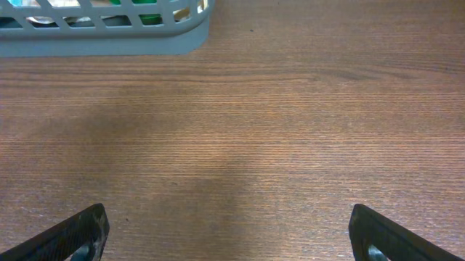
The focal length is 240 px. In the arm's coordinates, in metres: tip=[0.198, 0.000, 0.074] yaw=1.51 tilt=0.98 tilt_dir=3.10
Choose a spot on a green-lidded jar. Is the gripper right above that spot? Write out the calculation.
Green-lidded jar: at (150, 19)
Where the gripper would land: (235, 240)
Error right in the image ≈ -0.082 m
Error up in the image ≈ 0.198 m
Image right, in the arm's axes = (cos(yaw), sin(yaw)) = (cos(1.51), sin(1.51)) = (0.061, 0.998)
Image up, in the arm's axes = (-sin(yaw), cos(yaw)) = (-0.998, 0.061)
Move = error right · image right + error up · image up = -0.082 · (0.061, 0.998) + 0.198 · (-0.998, 0.061) = (-0.203, -0.070) m
Goal = tip + move = (0.198, 0.000) + (-0.203, -0.070) = (-0.005, -0.070) m
Length of the move = √((-0.203)² + (-0.070)²) = 0.215 m
Lined up (within 0.02 m)? 0.215 ≥ 0.02, so no
